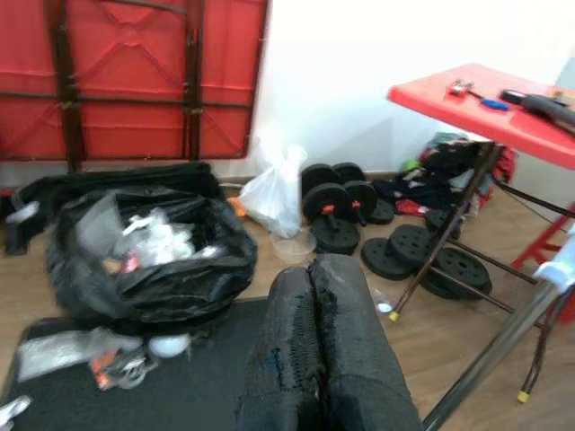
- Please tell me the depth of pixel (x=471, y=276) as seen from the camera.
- 131.1cm
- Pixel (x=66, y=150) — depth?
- 116.7cm
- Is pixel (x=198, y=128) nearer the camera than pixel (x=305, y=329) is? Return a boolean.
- false
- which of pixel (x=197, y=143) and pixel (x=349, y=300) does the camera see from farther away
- pixel (x=197, y=143)
